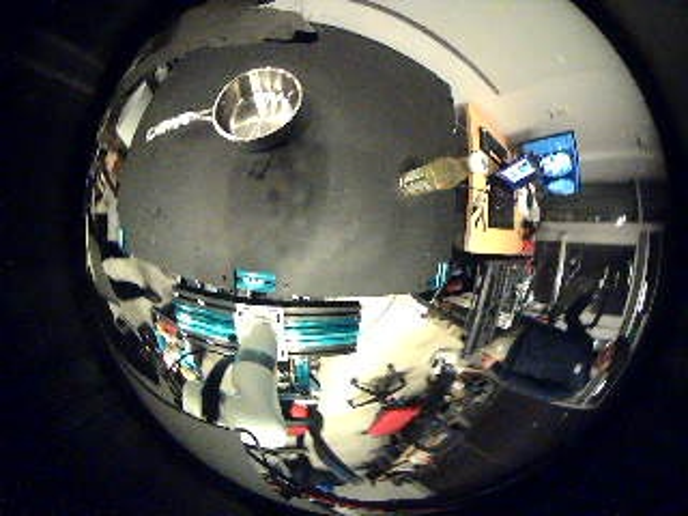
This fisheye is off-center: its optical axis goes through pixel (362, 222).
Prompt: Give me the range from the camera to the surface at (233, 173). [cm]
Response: approximately 27.7 cm

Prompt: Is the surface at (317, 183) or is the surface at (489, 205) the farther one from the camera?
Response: the surface at (489, 205)

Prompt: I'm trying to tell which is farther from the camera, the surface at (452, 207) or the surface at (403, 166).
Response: the surface at (452, 207)

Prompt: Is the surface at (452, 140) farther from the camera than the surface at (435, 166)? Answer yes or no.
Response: yes

